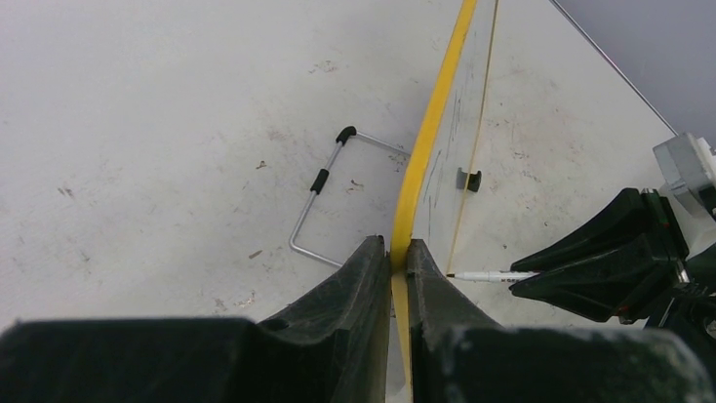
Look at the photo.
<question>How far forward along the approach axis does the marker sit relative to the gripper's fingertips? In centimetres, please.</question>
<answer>~9.7 centimetres</answer>
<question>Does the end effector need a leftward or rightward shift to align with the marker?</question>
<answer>Right</answer>
